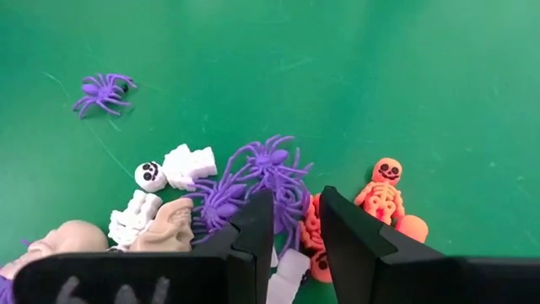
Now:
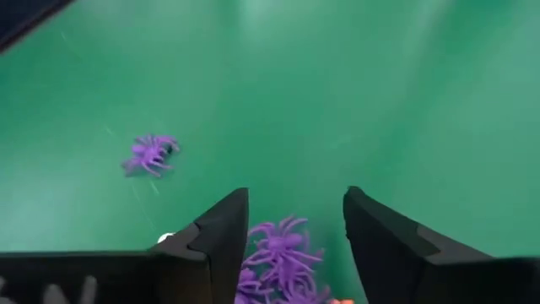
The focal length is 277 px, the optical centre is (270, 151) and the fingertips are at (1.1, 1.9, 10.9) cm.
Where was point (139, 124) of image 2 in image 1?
[86, 65]
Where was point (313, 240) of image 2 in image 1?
[298, 155]
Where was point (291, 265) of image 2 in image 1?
[278, 178]
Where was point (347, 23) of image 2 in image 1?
out of view
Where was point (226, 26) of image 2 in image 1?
out of view
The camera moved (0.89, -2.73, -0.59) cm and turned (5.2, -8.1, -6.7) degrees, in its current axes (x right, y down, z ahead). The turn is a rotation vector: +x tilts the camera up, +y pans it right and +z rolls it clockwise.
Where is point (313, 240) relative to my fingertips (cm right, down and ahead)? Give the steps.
In image 1: (298, 155)
Lens distortion: small
With the camera's turn undone = (298, 155) rotated by (-5.2, 8.1, 6.7) degrees = (336, 186)
Shift in y = 186 - 240 = -54 px
Pixels from centre = 186 - 151 = 35 px
Depth = (focal length * move down - pixels from centre * move ahead) / shift = (277 * (-2.73) - 35 * (-0.59)) / (-54) = (-756.21 - (-20.65)) / (-54) = -735.56 / (-54) = 13.6 cm
Right of the camera = (x - centre x) * depth / focal length = (313 - 270) * 13.6 / 277 = 2.1 cm
Down from the camera = (y - centre y) * depth / focal length = (240 - 151) * 13.6 / 277 = 4.4 cm
From the fingertips = (right, down, depth) - fingertips = (2.1, 4.4, 13.6) - (1.1, 1.9, 10.9) = (1.0, 2.5, 2.7) cm
Between the fingers? no
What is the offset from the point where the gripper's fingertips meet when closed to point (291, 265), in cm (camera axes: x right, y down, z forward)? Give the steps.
In image 1: (278, 178)
Lens distortion: small
With the camera's turn undone = (278, 178) rotated by (-5.2, 8.1, 6.7) degrees = (313, 207)
Shift in y = 207 - 265 = -58 px
Pixels from centre = 207 - 151 = 56 px
Depth = (focal length * move down - pixels from centre * move ahead) / shift = (277 * (-2.73) - 56 * (-0.59)) / (-58) = (-756.21 - (-33.04)) / (-58) = -723.17 / (-58) = 12.5 cm
Right of the camera = (x - centre x) * depth / focal length = (291 - 270) * 12.5 / 277 = 0.9 cm
Down from the camera = (y - centre y) * depth / focal length = (265 - 151) * 12.5 / 277 = 5.1 cm
From the fingertips = (right, down, depth) - fingertips = (0.9, 5.1, 12.5) - (1.1, 1.9, 10.9) = (-0.2, 3.2, 1.6) cm
Between the fingers? no
